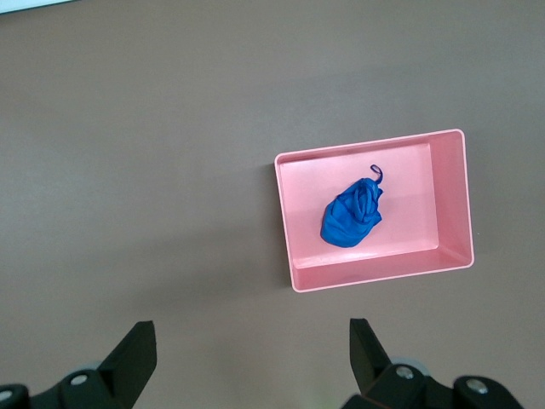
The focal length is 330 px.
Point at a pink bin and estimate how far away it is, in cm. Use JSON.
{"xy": [422, 234], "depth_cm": 66.6}
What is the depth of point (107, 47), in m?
0.62
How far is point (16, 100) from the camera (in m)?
0.62
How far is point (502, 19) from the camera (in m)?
0.62
